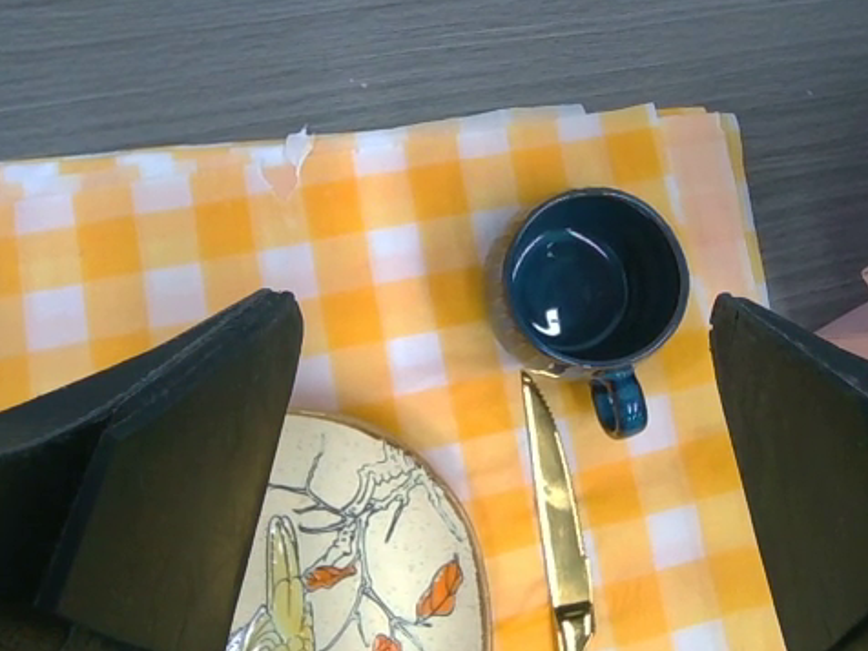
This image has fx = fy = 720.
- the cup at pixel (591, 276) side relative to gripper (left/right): Right.
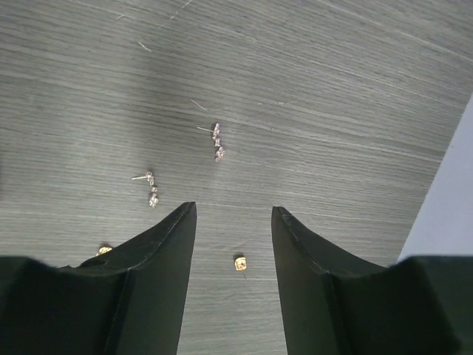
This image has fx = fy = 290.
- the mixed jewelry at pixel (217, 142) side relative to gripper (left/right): Left.
